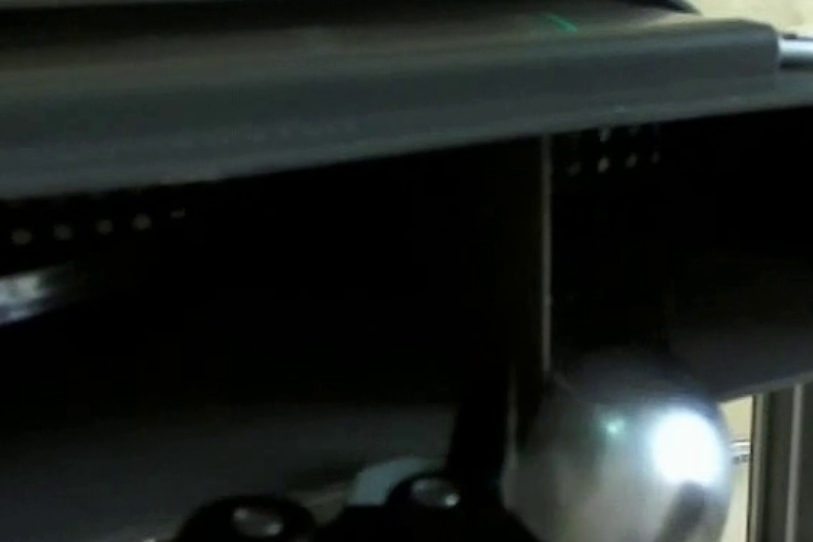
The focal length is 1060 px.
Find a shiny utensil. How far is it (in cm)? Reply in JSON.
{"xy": [623, 477], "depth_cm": 16.5}
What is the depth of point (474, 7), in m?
0.241
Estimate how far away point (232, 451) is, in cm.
16.3
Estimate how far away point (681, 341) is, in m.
0.199
